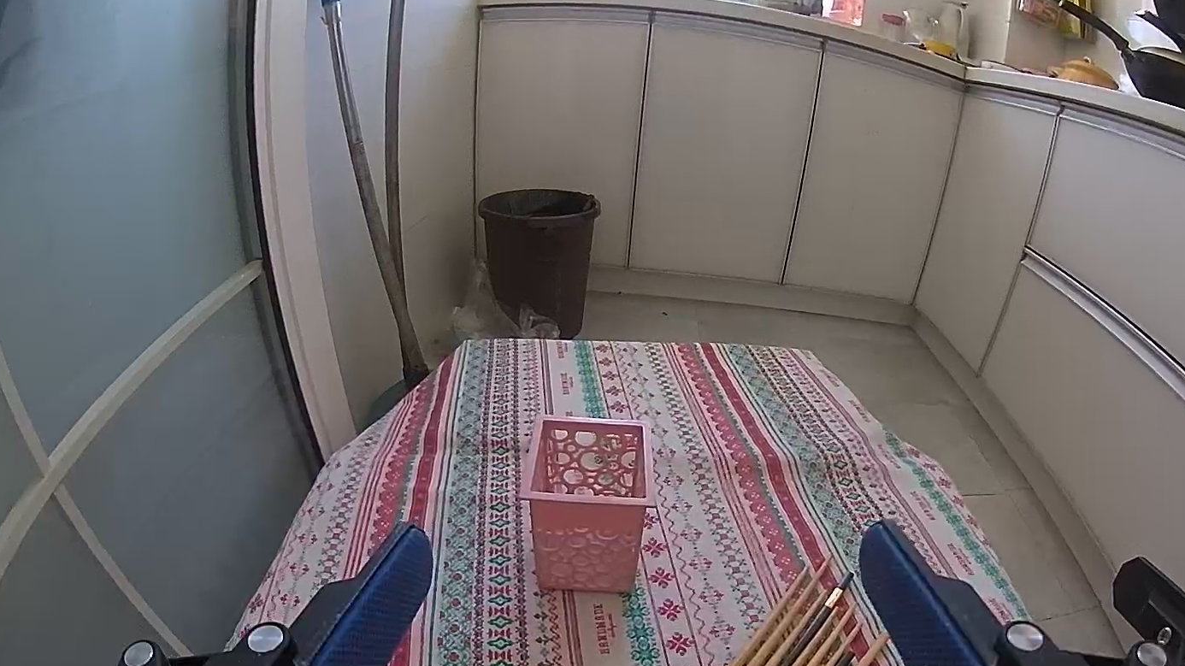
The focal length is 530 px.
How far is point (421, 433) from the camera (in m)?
0.472
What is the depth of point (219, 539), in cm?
29.5
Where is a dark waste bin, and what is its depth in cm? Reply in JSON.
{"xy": [537, 232], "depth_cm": 97.3}
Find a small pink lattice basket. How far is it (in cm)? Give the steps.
Location: (585, 480)
Endpoints: (582, 590), (591, 418)
Size in pixels = sqrt((591 - 582)^2 + (590 - 418)^2) = 172 px
Physical size: about 11.9 cm
Depth = focal length * physical size / size in pixels = 530 * 11.9 / 172 = 36.7 cm
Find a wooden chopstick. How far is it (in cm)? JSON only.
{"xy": [803, 580], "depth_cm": 36.8}
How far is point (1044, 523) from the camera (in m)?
0.767
